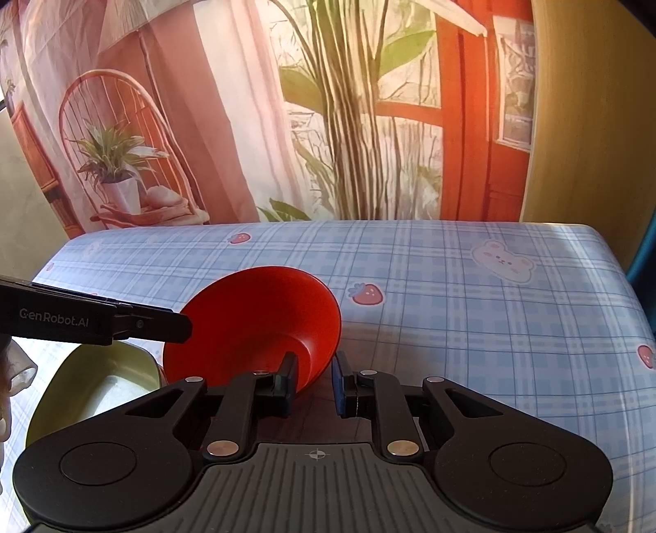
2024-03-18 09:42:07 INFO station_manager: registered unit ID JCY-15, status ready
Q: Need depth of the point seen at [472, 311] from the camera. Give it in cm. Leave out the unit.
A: 22.2
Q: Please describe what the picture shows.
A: The picture shows a black robotic gripper in front of a red bowl and a green bowl on a table with a blue checked cloth, with a backdrop depicting a chair, plants and a window behind it.
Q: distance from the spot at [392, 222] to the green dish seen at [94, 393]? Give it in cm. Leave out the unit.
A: 35.6
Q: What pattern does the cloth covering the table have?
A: The cloth has a blue and white checked pattern with small printed motifs such as strawberries.
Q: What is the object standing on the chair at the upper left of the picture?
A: It is a potted plant with green leaves in a pale pot.
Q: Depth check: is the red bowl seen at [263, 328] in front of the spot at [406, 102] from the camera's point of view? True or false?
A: true
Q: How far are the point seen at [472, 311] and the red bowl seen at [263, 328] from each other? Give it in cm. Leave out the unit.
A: 16.1
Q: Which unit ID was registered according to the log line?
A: The registered unit ID is JCY-15.
